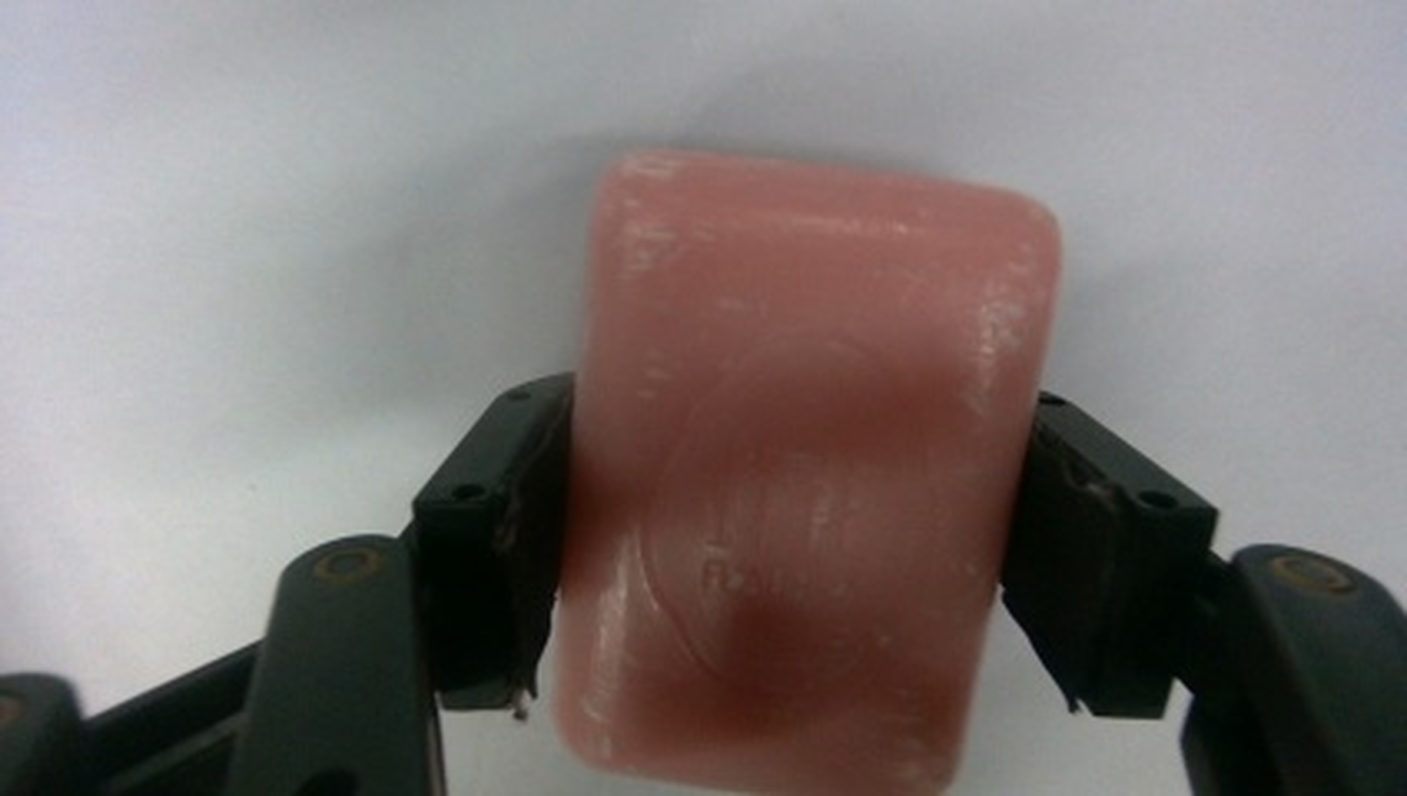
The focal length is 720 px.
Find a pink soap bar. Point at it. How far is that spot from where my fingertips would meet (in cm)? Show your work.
Where the fingertips would meet: at (759, 439), depth ≈ 11.2 cm
Pink soap bar: at (824, 300), depth ≈ 6.9 cm
Forward = object depth − fingertip depth = 6.9 − 11.2 = -4.3 cm
Right of the fingertips ≈ 0.3 cm
Down from the fingertips ≈ -1.6 cm
Distance = √(forward² + right² + down²) = √((-4.3)² + 0.3² + (-1.6)²) = 4.6 cm
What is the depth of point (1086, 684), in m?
0.069
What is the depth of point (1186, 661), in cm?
6.6
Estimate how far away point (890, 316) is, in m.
0.069
